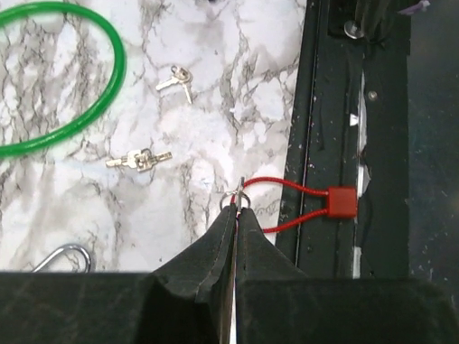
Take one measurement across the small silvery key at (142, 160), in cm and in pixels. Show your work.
Real size ~ 7.3 cm
Opposite edges: (107, 165), (172, 156)
Apparent size = sqrt((172 - 107)**2 + (165 - 156)**2) = 66 px
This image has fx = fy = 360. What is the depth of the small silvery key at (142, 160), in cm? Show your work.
Depth = focal length * real size / apparent size = 360 * 7.3 / 66 = 39.8 cm
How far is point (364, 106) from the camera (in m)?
0.445
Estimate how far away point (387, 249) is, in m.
0.396
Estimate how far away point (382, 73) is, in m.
0.462
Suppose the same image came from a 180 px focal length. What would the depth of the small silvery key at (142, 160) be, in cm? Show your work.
Depth = focal length * real size / apparent size = 180 * 7.3 / 66 = 19.9 cm
